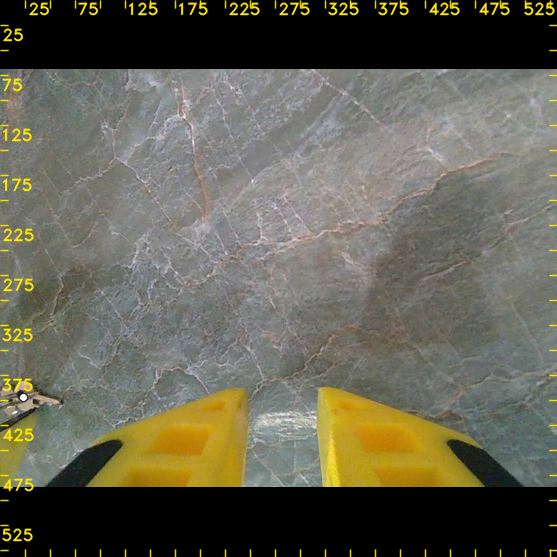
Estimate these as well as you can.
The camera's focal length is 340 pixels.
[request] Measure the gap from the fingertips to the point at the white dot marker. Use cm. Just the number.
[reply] 14.4
